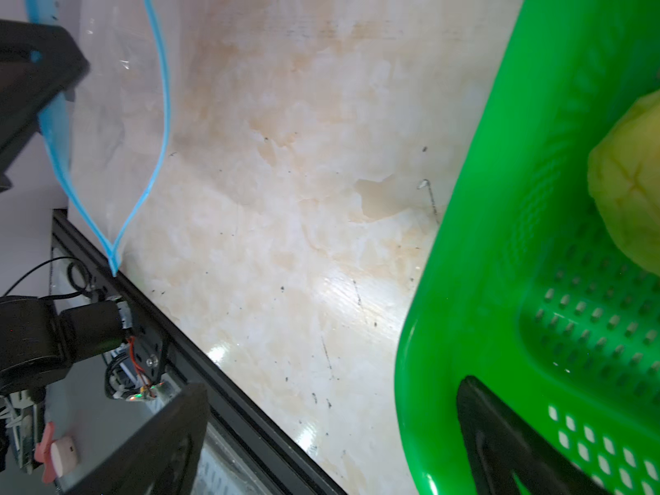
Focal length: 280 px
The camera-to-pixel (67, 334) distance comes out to 12.6 inches.
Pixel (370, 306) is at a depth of 8.1 inches.
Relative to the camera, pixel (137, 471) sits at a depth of 2.6 inches.
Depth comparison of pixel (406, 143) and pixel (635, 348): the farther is pixel (406, 143).
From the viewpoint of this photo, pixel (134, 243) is 14.8 inches away.
